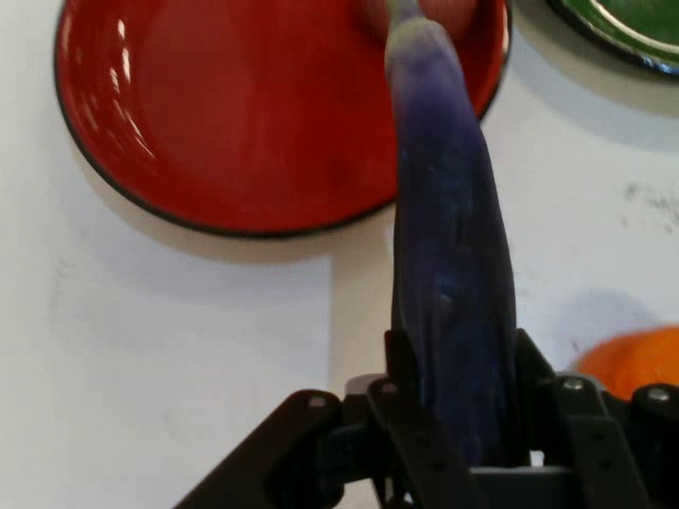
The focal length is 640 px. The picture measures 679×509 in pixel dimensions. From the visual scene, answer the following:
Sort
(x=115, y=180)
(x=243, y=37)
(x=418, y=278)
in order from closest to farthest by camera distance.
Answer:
(x=418, y=278), (x=115, y=180), (x=243, y=37)

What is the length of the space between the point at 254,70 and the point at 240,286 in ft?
0.418

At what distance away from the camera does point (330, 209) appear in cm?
32.3

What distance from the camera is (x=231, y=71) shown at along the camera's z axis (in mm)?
372

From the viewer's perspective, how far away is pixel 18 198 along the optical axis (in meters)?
0.365

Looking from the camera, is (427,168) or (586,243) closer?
(427,168)

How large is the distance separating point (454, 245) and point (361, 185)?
179mm

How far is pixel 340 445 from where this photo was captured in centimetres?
13.0

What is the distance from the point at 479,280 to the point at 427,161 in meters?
0.036

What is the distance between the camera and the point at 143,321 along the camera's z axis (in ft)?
1.110

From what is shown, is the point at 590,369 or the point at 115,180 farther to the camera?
the point at 115,180

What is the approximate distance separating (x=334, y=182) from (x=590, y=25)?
0.151 metres

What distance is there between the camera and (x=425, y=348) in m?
0.161

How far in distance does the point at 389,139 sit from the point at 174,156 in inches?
4.71

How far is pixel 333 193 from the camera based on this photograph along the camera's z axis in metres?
0.341

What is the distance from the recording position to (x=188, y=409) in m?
0.324

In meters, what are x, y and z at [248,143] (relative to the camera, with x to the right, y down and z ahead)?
(-0.051, -0.061, 0.357)

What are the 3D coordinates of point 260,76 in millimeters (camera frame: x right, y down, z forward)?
(-46, -102, 369)

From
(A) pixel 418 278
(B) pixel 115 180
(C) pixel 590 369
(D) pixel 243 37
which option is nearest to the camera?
(A) pixel 418 278

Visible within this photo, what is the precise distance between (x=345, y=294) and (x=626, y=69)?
19.7 cm

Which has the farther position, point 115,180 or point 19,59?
point 19,59

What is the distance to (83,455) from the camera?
32.3 centimetres

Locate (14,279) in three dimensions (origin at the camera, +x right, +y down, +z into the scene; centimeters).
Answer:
(-17.7, 1.4, 35.2)
